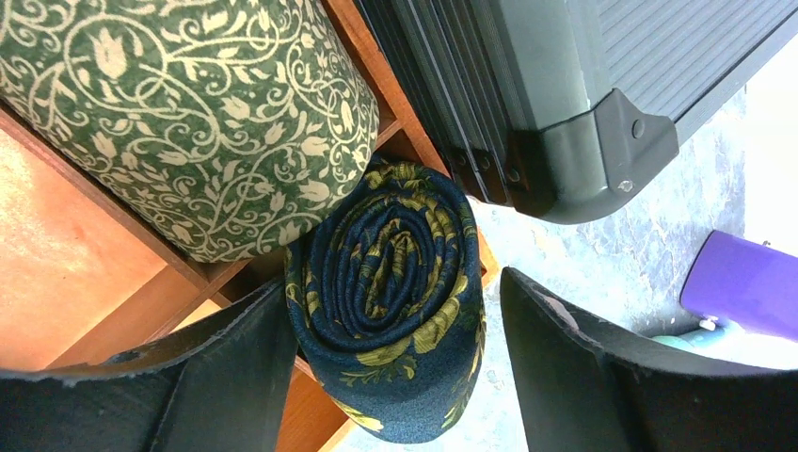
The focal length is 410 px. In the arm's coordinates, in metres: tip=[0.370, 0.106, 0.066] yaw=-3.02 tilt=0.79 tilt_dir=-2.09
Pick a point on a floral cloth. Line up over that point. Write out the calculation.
Floral cloth: pixel (200, 98)
Going straight down, the gripper lands at: (400, 277)
Offset right in the image ≈ -0.061 m
Offset up in the image ≈ 0.061 m
Image right, in the arm's axes = (cos(yaw), sin(yaw)) = (cos(-3.02), sin(-3.02)) = (-0.993, -0.121)
Image up, in the arm's axes = (-sin(yaw), cos(yaw)) = (0.121, -0.993)
Move = offset right × image right + offset up × image up = -0.061 × (-0.993, -0.121) + 0.061 × (0.121, -0.993) = (0.068, -0.053) m
Target = tip + move = (0.370, 0.106) + (0.068, -0.053) = (0.438, 0.053) m
Length of the move = √(0.068² + (-0.053)²) = 0.086 m
Lined up to begin with (within 0.02 m)? 0.086 ≥ 0.02, so no
